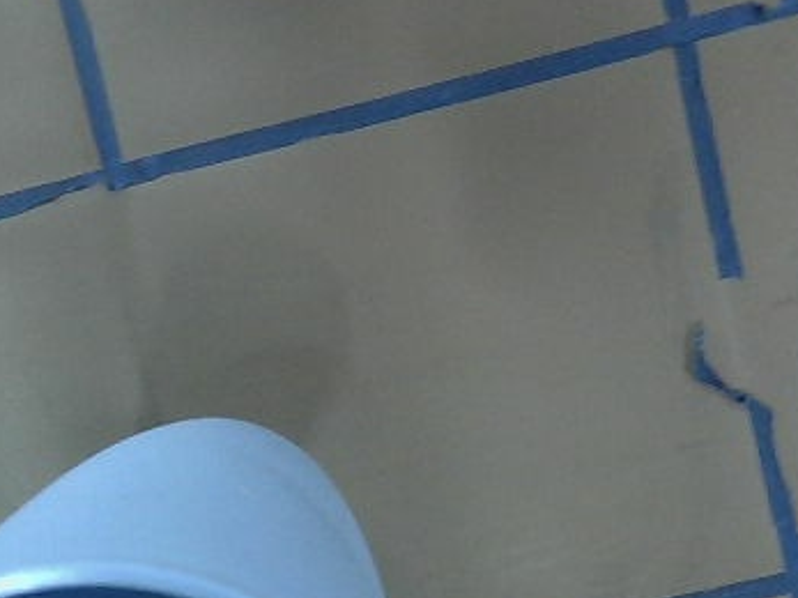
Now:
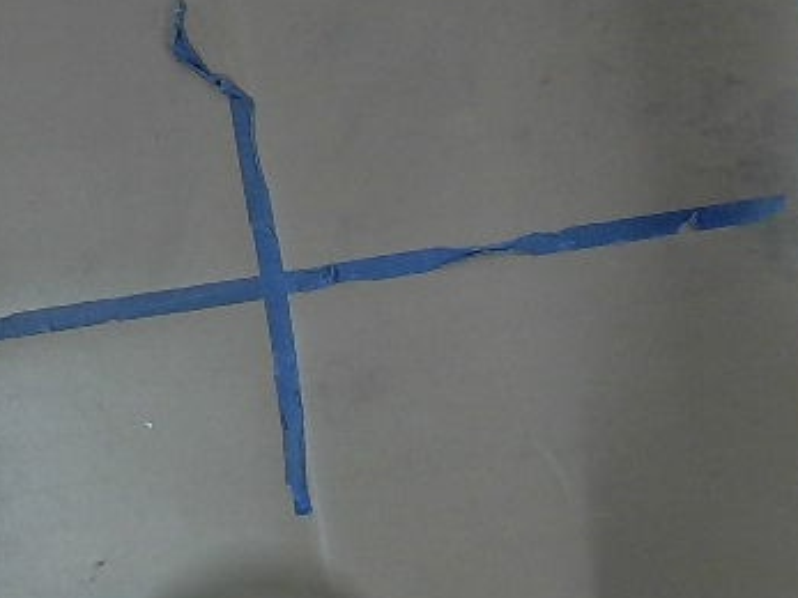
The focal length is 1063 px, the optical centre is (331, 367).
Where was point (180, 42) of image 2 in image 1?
[699, 363]
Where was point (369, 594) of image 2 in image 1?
out of view
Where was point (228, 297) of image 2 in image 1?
[755, 595]
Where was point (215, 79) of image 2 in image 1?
[733, 394]
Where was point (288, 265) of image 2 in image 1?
out of view
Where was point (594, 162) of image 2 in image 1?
out of view
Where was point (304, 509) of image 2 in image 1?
out of view
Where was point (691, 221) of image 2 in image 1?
out of view
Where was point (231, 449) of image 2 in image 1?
out of view
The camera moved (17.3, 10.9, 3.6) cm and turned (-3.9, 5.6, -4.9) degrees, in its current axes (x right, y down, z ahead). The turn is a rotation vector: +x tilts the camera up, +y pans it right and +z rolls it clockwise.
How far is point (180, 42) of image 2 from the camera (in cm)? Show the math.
Match in image 1: (699, 363)
Lens distortion: small
Without the rotation = (699, 363) rotated by (3.9, -5.6, 4.9) degrees = (589, 318)
Parallax in x = 589 - 180 = 409 px
Pixels from centre = 589 - 331 = 258 px
Depth = (focal length · move right - pixels from centre · move ahead) / parallax = (1063 · 17.3 - 258 · 3.6) / 409 = (18389.9 - 928.8) / 409 = 17461.1 / 409 = 42.7 cm
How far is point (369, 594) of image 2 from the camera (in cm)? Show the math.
Match in image 1: out of view, so can't triangulate
Estimated depth ≈ 47.1 cm
